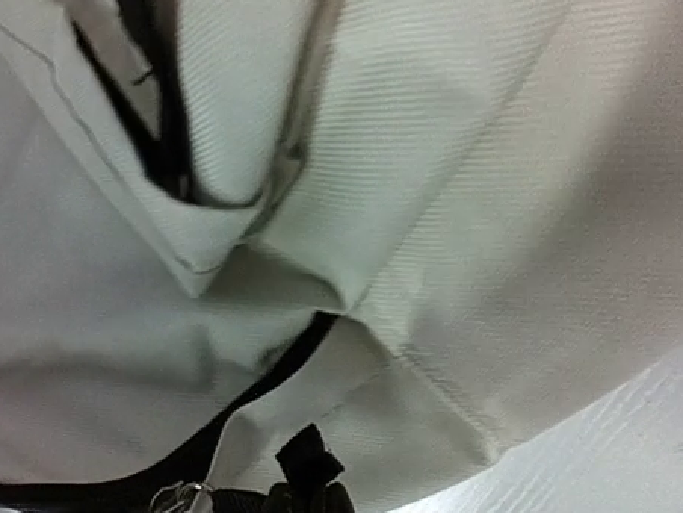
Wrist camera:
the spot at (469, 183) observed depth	102 millimeters.
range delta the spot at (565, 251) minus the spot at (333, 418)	-29 millimeters.
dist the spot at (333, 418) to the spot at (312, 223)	50 millimeters.
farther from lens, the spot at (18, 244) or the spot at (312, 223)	The spot at (18, 244).
